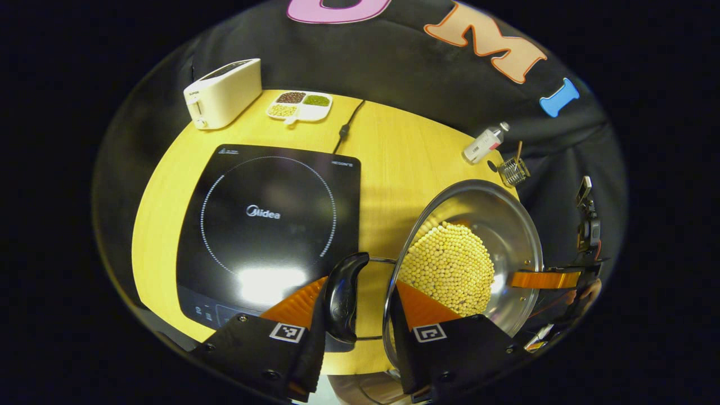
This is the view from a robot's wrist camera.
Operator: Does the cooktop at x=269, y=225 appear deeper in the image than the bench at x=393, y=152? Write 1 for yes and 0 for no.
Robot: 0
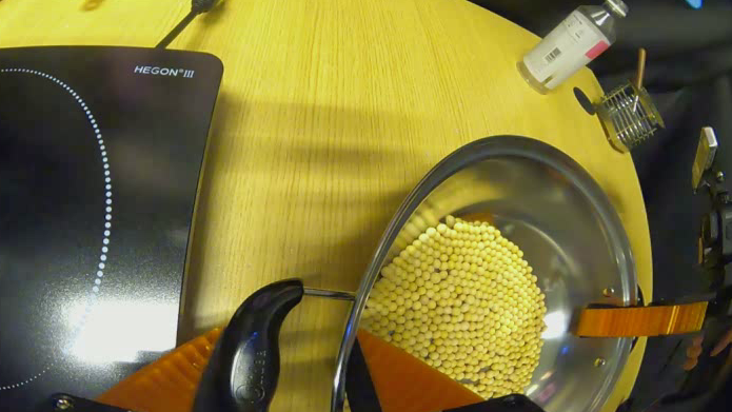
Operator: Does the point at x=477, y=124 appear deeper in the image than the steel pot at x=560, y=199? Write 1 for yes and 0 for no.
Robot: 1
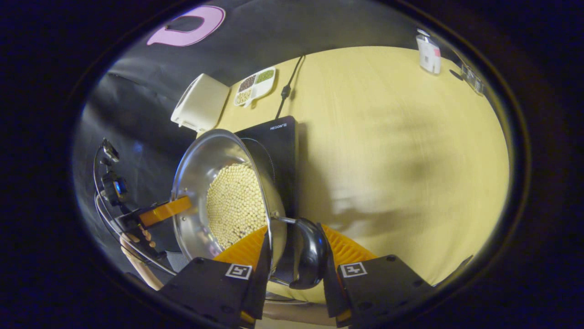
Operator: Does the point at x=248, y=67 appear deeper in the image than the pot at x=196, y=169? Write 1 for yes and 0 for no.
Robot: 1
